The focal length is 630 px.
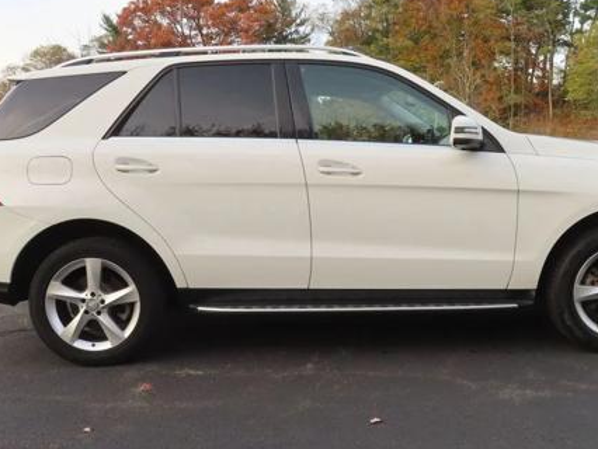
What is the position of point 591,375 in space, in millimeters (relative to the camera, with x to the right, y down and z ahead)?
(1715, 884, 3580)

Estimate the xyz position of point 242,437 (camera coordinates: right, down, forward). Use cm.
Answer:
(-27, 102, 299)

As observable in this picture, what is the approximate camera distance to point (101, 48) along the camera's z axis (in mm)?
61249

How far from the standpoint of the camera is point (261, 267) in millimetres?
3855

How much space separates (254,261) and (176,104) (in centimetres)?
109

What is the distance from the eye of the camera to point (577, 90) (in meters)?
46.6

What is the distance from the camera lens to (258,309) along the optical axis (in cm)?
384

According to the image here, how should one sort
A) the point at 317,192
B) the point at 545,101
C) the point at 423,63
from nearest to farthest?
the point at 317,192 < the point at 423,63 < the point at 545,101

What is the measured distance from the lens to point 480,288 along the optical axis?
3.87m

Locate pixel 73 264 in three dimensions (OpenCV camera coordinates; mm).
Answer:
(-1377, 248, 3931)

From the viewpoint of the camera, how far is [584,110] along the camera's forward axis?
47521 millimetres

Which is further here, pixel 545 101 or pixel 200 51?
pixel 545 101

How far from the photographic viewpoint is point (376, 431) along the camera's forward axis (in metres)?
2.98

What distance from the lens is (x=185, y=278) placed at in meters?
3.91

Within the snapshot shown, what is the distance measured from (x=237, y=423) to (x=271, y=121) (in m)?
1.81

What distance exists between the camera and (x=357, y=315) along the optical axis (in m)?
4.93

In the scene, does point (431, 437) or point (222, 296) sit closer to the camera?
point (431, 437)

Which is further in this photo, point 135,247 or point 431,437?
point 135,247

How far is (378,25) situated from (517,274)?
5153 cm

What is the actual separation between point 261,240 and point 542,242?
5.65ft

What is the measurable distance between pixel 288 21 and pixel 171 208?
2528 inches

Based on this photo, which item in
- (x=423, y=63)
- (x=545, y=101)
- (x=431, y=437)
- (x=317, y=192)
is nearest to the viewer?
(x=431, y=437)

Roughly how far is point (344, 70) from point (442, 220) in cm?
113
